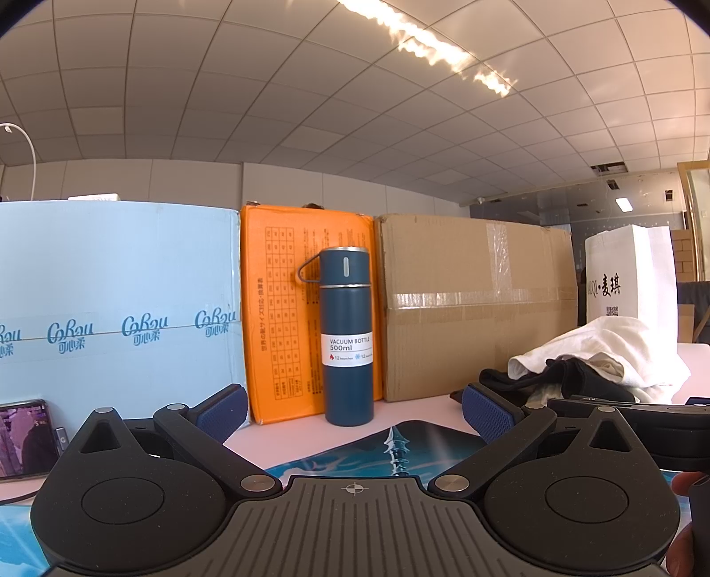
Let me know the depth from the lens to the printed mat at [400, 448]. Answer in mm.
333 millimetres
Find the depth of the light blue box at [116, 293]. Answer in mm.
283 millimetres
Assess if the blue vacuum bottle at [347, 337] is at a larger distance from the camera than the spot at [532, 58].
No
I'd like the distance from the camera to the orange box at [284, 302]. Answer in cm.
43.3 centimetres
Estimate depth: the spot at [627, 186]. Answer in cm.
379.5 centimetres
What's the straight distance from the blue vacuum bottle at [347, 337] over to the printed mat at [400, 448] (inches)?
5.8 inches
